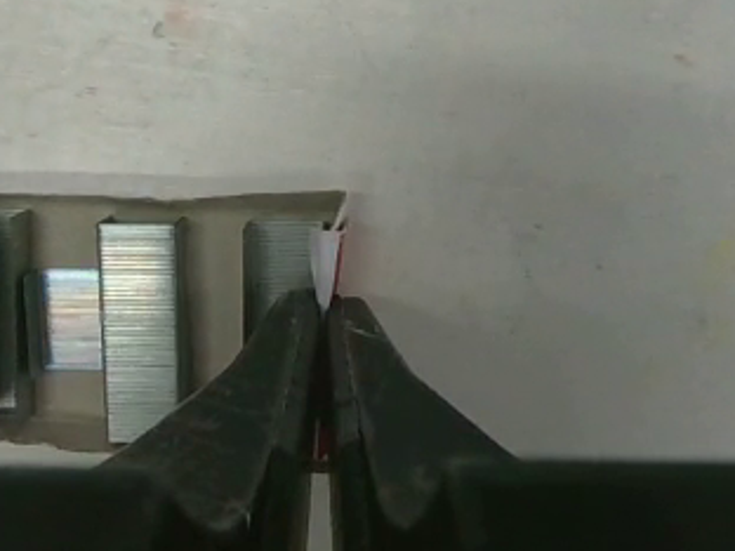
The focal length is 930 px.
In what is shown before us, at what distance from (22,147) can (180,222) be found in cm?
2.9

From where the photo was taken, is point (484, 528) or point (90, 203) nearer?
point (484, 528)

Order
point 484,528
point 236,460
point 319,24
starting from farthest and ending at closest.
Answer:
point 319,24, point 236,460, point 484,528

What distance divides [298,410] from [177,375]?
53 millimetres

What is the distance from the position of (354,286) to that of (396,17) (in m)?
0.043

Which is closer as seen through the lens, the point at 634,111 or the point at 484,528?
the point at 484,528

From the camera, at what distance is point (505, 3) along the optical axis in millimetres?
140

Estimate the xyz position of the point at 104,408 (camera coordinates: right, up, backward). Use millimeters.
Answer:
(-42, -21, -150)

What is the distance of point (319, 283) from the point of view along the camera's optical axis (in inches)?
5.64

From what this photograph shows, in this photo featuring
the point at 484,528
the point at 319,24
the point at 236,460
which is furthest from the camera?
the point at 319,24

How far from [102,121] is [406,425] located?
8.0 centimetres

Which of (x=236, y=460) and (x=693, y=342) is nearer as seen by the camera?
(x=236, y=460)

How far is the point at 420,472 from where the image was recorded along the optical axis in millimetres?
80

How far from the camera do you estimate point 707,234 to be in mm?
148

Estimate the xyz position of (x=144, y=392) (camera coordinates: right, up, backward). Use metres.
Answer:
(-0.035, -0.018, -0.148)

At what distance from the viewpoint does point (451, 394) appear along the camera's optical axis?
155mm

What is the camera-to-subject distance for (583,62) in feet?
0.465

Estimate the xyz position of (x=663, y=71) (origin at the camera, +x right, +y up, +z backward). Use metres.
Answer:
(0.046, 0.032, -0.142)

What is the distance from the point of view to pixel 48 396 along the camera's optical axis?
0.152 meters

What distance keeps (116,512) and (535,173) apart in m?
0.119

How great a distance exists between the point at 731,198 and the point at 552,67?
0.035m

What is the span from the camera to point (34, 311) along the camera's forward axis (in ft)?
0.489

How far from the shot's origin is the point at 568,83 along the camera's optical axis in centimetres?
14.3
